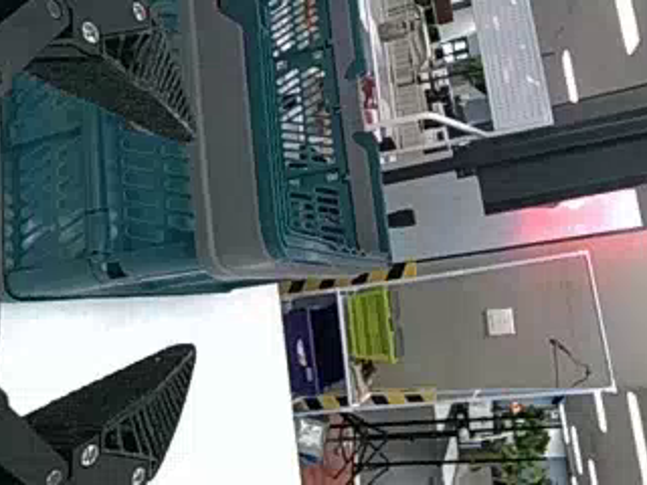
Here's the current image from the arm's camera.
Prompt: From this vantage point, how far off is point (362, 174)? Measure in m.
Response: 0.560

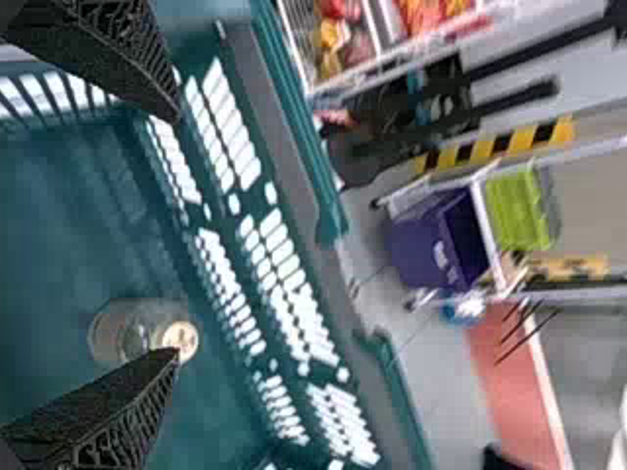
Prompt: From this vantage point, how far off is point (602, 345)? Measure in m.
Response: 3.258

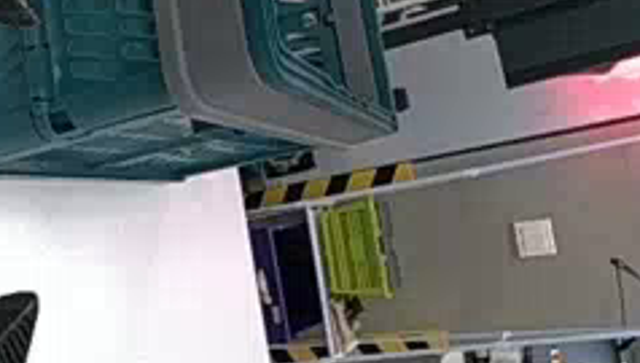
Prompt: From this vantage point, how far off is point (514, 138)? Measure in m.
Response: 2.197

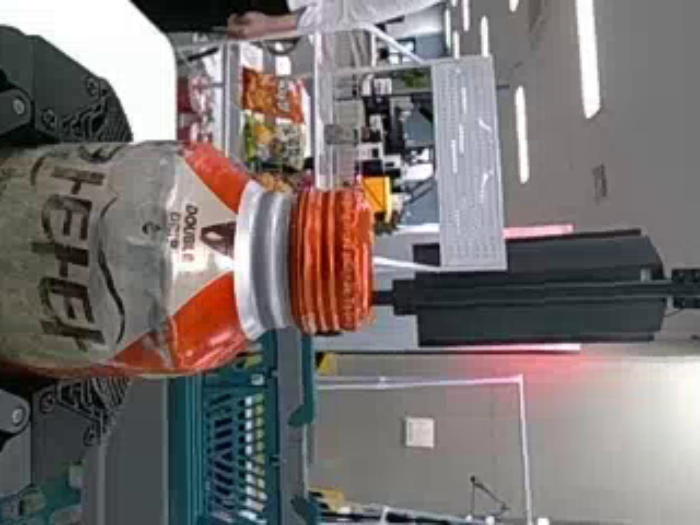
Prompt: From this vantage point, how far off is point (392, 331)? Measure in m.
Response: 2.256

